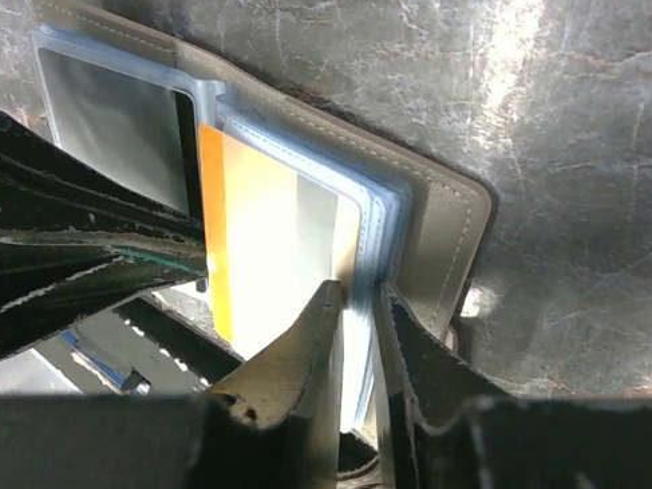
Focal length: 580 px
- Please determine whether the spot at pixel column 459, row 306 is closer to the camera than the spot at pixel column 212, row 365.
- Yes
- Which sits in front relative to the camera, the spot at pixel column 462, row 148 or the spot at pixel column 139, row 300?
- The spot at pixel column 462, row 148
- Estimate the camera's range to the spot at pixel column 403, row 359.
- 91 millimeters
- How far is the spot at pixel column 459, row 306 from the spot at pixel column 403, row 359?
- 59 millimeters
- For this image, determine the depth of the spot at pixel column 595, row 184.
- 108 millimeters
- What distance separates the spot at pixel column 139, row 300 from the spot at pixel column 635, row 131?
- 251 millimeters
